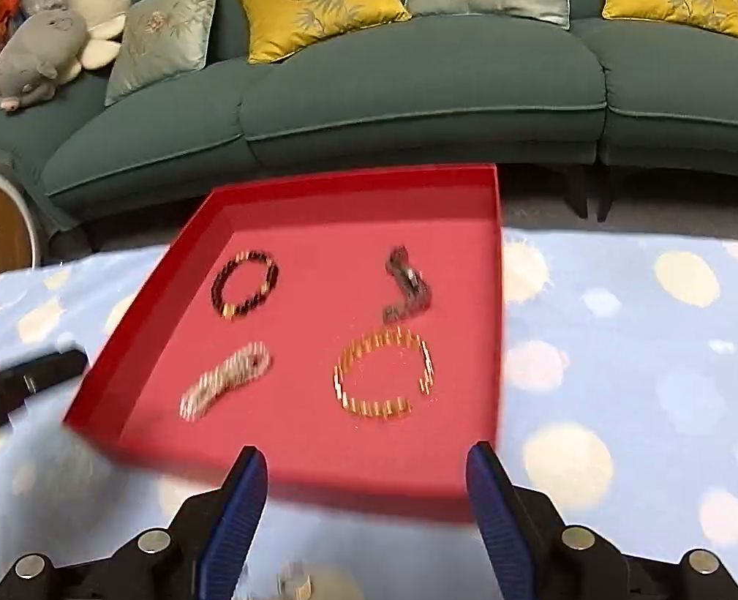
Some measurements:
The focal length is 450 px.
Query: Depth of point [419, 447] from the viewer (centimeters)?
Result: About 22.0 cm.
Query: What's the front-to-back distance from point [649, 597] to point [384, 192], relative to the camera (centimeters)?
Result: About 28.9 cm.
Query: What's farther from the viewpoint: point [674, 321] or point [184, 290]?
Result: Point [184, 290].
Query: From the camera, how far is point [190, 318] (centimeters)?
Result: About 33.0 cm.
